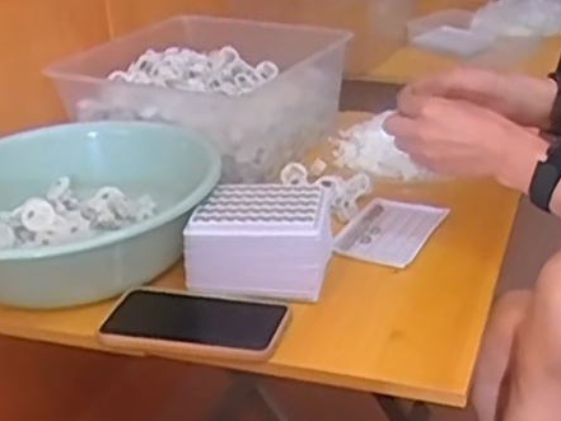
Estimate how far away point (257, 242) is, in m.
0.794
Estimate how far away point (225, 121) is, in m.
1.063
